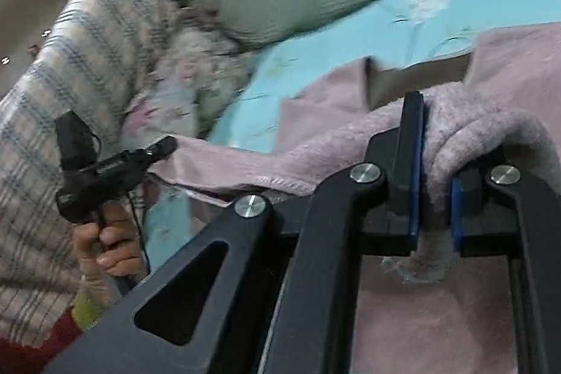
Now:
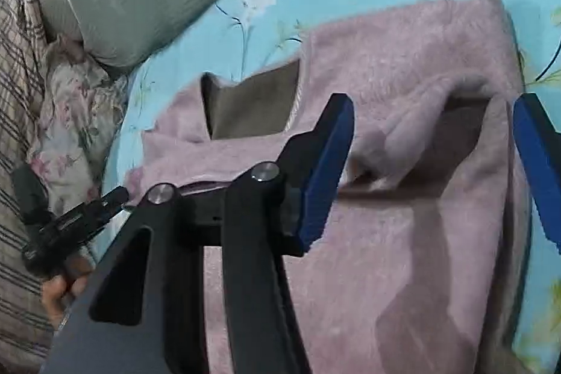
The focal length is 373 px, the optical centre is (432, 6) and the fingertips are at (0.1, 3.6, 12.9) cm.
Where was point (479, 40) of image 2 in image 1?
out of view
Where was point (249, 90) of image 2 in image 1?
[415, 73]
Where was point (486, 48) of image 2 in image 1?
out of view
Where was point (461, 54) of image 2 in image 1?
out of view
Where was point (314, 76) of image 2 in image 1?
[483, 67]
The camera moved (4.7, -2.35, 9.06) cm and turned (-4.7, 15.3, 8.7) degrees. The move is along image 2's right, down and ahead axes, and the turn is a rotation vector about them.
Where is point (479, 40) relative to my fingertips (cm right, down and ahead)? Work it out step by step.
In image 1: out of view, so can't triangulate
Depth by eye ≈ 17.8 cm
Right of the camera = (x − centre x) × depth / focal length = (479 − 432) × 17.8 / 373 = 2.2 cm
Down from the camera = (y − centre y) × depth / focal length = (40 − 6) × 17.8 / 373 = 1.6 cm
Offset = (right, down, depth) − fingertips = (2.2, 1.6, 17.8) − (0.1, 3.6, 12.9) = (2.1, -2.0, 4.9) cm
If I closed now, would that point be between the fingertips? no
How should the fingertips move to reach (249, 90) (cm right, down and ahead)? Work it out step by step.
In image 1: (415, 73)
Lens distortion: too large to triangulate
Depth by eye ≈ 29.6 cm
Right of the camera ≈ -16.2 cm
Down from the camera ≈ 7.5 cm
Offset = (right, down, depth) − fingertips = (-16.2, 7.5, 29.6) − (0.1, 3.6, 12.9) = (-16.3, 3.9, 16.7) cm
If I closed now, would that point be between the fingertips? no
